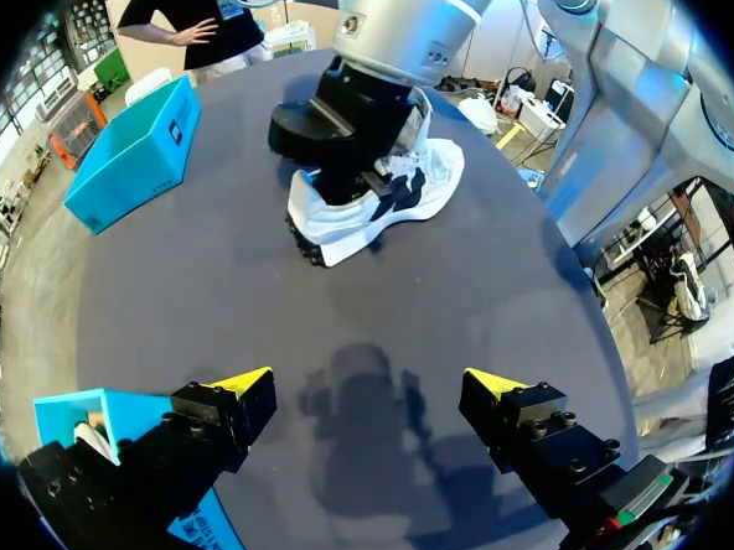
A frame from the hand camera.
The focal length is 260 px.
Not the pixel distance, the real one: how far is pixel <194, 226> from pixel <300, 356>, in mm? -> 288 mm
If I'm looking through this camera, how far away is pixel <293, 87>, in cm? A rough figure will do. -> 57 cm
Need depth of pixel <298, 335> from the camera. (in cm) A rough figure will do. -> 30 cm
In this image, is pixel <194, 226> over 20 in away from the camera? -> no
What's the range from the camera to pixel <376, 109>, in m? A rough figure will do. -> 0.17 m
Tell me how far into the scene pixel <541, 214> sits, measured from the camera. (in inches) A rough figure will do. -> 15 in
